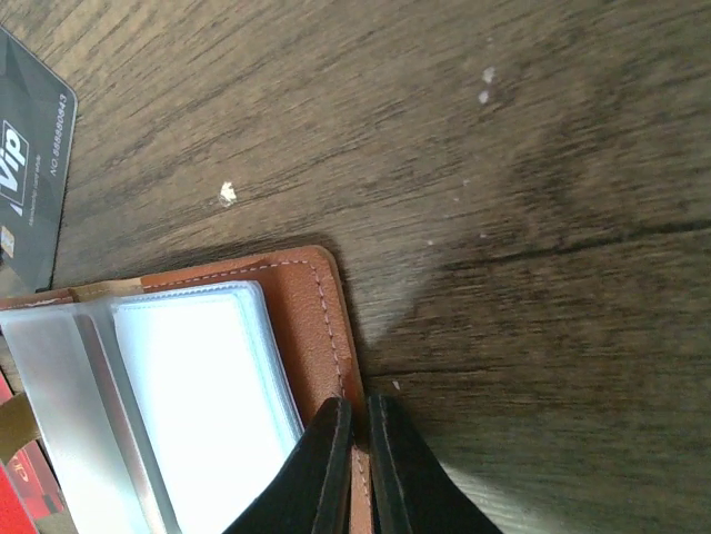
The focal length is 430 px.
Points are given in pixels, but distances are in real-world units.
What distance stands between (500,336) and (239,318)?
58 millimetres

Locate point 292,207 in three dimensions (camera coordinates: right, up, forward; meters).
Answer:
(-0.013, 0.013, 0.095)

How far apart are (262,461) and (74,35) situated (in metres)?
0.124

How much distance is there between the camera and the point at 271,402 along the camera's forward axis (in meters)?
0.103

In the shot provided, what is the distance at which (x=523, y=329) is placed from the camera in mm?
77

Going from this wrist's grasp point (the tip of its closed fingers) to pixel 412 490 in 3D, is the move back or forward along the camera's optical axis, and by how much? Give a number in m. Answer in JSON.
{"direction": "back", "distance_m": 0.037}

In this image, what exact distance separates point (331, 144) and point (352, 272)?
0.086ft

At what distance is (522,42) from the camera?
6.5 cm

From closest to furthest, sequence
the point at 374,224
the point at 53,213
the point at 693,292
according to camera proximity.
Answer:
the point at 693,292, the point at 374,224, the point at 53,213

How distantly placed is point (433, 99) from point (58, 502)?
0.254m

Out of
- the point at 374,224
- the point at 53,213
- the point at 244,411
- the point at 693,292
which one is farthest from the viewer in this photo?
the point at 53,213

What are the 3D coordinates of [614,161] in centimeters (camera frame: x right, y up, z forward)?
(3.9, 1.6, 6.3)

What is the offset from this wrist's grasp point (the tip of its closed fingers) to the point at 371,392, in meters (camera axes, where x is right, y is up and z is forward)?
(0.003, 0.006, 0.002)

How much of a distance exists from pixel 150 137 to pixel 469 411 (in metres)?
0.101

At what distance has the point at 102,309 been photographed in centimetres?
13.4

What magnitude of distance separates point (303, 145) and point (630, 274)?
63 mm

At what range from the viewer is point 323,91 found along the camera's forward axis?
0.084 meters

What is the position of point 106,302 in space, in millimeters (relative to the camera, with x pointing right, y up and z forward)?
(-77, -11, 134)

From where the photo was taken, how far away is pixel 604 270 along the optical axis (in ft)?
0.223

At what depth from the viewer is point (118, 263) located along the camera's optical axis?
0.436ft

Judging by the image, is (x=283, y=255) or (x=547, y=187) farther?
(x=283, y=255)

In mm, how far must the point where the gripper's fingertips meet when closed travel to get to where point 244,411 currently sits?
32

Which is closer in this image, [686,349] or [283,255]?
[686,349]

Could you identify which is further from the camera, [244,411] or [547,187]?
[244,411]

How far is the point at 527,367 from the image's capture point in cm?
7.8

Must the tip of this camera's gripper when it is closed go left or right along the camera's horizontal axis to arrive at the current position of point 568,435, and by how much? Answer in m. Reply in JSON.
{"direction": "right", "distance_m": 0.037}

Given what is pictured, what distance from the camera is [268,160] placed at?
0.094 metres
